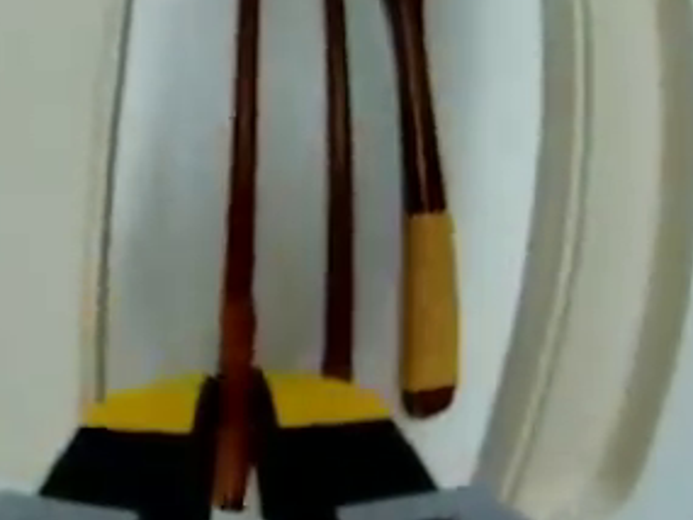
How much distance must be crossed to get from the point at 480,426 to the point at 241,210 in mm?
94

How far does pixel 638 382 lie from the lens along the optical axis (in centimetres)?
15.5

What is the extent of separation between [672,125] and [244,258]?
0.150 m

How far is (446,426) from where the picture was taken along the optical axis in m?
0.141

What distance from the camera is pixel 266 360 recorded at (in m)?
0.128

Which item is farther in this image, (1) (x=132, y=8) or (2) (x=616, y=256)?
(2) (x=616, y=256)

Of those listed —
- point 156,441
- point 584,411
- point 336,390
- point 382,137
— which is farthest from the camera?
point 584,411

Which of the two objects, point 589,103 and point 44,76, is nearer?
point 44,76

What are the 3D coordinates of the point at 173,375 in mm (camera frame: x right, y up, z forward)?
(-43, -31, 124)

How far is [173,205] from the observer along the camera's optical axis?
11.9 centimetres

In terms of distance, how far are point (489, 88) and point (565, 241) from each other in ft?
0.162

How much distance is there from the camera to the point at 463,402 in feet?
0.462

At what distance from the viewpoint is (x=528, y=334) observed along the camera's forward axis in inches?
5.56

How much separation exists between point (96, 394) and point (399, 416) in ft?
0.267

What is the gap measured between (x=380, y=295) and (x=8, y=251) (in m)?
0.098

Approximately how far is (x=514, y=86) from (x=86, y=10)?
0.397ft

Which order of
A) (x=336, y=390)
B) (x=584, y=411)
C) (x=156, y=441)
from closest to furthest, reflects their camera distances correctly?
(x=156, y=441), (x=336, y=390), (x=584, y=411)

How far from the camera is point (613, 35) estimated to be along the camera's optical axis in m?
0.140

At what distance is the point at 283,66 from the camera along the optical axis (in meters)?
0.121

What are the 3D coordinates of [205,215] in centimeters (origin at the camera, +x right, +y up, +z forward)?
(-3.4, 1.1, 12.1)

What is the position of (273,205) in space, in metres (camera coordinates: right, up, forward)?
(-0.018, 0.013, 0.124)

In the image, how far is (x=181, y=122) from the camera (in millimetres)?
117

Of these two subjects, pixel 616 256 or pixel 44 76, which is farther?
pixel 616 256
